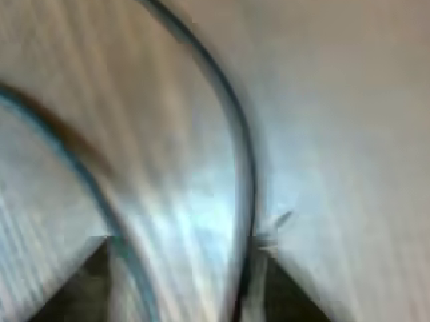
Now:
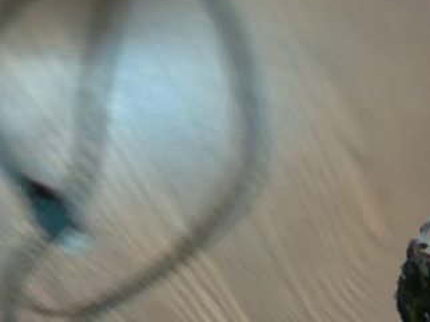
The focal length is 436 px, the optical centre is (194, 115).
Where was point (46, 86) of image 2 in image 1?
[165, 217]
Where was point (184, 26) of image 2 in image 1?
[346, 176]
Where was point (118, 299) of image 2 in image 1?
out of view
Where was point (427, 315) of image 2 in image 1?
on the gripper
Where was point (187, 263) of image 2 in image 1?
out of view
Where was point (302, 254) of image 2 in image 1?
out of view
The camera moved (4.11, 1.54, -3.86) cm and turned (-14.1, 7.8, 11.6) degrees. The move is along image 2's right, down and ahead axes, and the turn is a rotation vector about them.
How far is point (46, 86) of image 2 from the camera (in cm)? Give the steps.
In image 1: (165, 217)
Lens distortion: small
With the camera's turn undone = (165, 217) rotated by (14.1, -7.8, -11.6) degrees = (117, 119)
Shift in x = 117 - 46 = 71 px
Pixels from centre = 117 - 194 = -77 px
Depth = (focal length * move right - pixels from centre * move ahead) / shift = (436 * 4.11 - (-77) * (-3.86)) / 71 = (1791.96 - 297.22) / 71 = 1494.74 / 71 = 21.1 cm
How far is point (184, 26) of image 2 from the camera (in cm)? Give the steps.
In image 1: (346, 176)
Lens distortion: small
With the camera's turn undone = (346, 176) rotated by (14.1, -7.8, -11.6) degrees = (281, 43)
Shift in x = 281 - 184 = 97 px
Pixels from centre = 281 - 194 = 87 px
Depth = (focal length * move right - pixels from centre * move ahead) / shift = (436 * 4.11 - 87 * (-3.86)) / 97 = (1791.96 - (-335.82)) / 97 = 2127.78 / 97 = 21.9 cm
